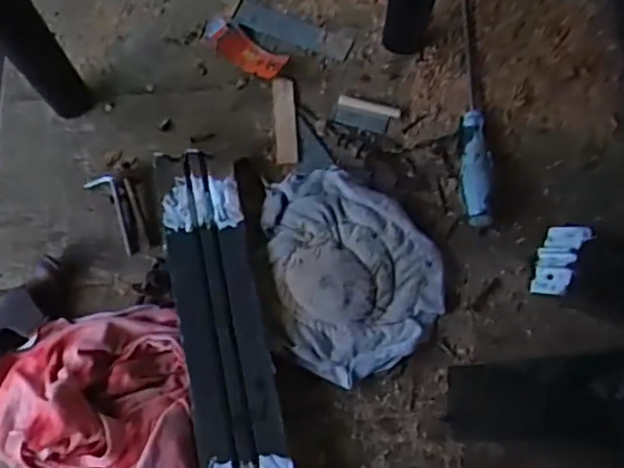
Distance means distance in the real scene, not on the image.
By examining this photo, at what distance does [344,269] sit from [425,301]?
0.242ft

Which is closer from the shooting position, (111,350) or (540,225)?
(111,350)

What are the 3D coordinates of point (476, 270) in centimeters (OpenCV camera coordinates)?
(14.4, 3.2, 57.0)

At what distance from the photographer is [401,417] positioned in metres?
0.522

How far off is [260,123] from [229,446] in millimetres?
296

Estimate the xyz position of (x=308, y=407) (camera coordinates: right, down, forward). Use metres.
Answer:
(-0.003, 0.142, 0.528)

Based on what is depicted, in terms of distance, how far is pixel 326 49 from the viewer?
64.6 cm

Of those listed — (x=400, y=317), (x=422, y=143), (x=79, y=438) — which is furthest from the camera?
(x=422, y=143)

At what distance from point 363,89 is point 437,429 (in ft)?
1.039

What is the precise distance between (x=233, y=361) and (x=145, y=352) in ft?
0.241

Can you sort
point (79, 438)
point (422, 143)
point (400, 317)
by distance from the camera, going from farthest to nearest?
point (422, 143) → point (400, 317) → point (79, 438)

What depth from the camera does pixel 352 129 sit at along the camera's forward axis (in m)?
0.617

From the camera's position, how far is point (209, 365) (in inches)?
19.80

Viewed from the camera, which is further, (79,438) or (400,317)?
(400,317)

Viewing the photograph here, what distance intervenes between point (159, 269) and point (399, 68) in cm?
30.2

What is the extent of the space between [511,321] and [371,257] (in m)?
0.129

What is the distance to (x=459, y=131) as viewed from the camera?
605 millimetres

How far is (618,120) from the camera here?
2.019 feet

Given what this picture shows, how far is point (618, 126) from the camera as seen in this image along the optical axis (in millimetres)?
611

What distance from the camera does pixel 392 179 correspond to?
23.22 inches

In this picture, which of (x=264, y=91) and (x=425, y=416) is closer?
(x=425, y=416)

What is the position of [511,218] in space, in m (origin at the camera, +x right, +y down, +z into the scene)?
(0.180, -0.014, 0.588)

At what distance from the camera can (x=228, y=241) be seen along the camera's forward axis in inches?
21.62
